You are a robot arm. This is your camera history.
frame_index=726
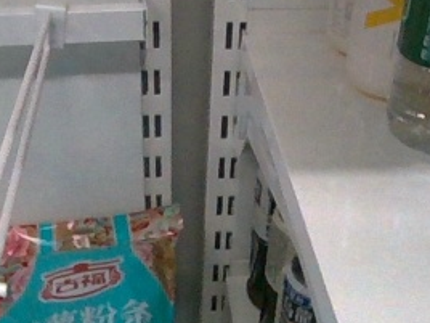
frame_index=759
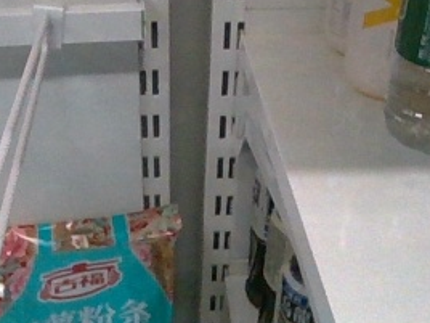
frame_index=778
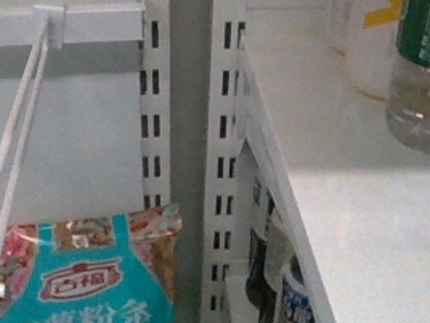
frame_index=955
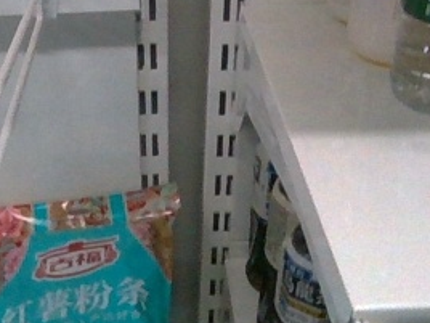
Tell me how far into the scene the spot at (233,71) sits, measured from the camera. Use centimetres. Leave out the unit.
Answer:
60.5
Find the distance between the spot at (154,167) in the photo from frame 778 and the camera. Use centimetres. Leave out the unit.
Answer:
66.9
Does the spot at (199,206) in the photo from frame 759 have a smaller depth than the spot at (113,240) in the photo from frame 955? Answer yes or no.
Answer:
No
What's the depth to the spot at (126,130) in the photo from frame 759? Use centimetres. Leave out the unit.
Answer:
63.4
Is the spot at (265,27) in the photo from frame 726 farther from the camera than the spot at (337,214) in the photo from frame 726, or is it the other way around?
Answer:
spot at (265,27) in the photo from frame 726
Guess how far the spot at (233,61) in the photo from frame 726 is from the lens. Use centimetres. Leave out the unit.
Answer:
59.8
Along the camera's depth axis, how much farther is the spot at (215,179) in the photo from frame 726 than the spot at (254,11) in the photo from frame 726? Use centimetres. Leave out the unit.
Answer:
10.4
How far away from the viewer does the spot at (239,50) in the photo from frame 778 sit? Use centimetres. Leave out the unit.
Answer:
57.6
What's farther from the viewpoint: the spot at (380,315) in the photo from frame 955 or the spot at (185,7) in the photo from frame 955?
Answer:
spot at (185,7) in the photo from frame 955
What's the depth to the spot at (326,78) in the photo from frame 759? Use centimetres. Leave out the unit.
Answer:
51.7
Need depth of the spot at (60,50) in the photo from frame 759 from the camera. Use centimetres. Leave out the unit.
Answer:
56.5
